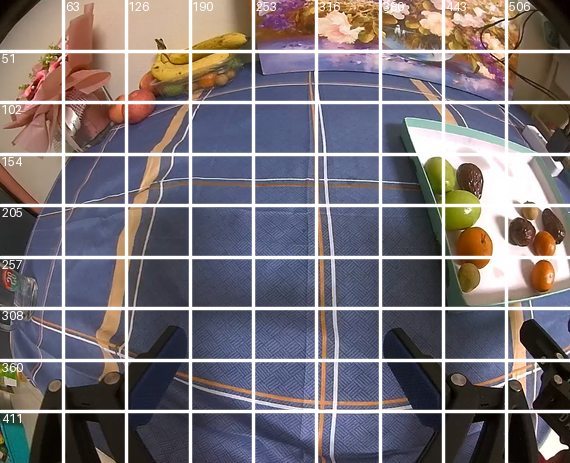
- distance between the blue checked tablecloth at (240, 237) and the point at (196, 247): 46 mm
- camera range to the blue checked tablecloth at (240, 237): 223 mm
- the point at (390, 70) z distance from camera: 357 mm
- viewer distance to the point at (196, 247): 225 mm
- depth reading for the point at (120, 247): 239 mm
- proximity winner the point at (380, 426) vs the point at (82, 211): the point at (380, 426)
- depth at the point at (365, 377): 150 mm
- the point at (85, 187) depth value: 322 mm
